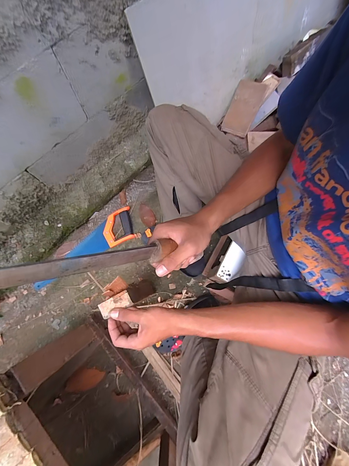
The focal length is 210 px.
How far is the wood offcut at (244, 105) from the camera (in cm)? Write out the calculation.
Endpoints: (256, 81), (233, 135)
Physical size ≈ 23.0 cm
Size in the image = √((256 − 233)² + (135 − 81)²) = 59 px
Distance from the camera = focal length × physical size / size in the image = 210 × 23.0 / 59 = 81.9 cm
